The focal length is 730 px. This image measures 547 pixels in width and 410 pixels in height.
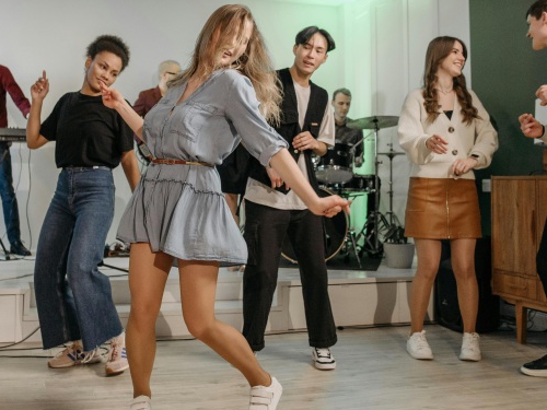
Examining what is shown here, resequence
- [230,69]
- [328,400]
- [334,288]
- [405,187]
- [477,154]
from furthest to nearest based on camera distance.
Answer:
[405,187] > [334,288] > [477,154] > [328,400] > [230,69]

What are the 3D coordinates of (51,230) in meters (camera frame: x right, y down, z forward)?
(-0.97, 0.11, 3.18)

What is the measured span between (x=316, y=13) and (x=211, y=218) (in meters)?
5.79

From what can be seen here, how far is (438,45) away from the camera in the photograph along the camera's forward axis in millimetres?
3696

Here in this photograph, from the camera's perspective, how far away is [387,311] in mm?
4570

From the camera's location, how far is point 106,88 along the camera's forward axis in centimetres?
261

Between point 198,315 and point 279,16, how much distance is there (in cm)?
572

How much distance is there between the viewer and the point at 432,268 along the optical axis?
377 cm

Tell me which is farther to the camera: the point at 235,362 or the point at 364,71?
the point at 364,71

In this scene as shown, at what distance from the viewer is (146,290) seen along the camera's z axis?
2.28 m

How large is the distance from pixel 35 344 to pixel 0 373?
0.59m

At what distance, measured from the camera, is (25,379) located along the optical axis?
3.14 metres

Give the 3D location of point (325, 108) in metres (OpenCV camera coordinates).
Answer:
(0.24, -0.45, 3.46)

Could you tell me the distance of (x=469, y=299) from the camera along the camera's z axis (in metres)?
3.75

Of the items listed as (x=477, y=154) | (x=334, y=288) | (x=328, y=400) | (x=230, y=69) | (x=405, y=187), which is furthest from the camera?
(x=405, y=187)

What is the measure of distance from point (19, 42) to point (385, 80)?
3.43 meters

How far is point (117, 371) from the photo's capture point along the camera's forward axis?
3.20m

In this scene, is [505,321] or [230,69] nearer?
[230,69]

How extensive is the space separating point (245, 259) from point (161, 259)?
0.87ft

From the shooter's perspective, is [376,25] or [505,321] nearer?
[505,321]

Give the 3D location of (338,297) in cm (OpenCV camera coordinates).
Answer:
(39, 56, 445)

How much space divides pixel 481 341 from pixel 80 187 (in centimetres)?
239

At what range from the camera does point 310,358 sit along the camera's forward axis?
366cm
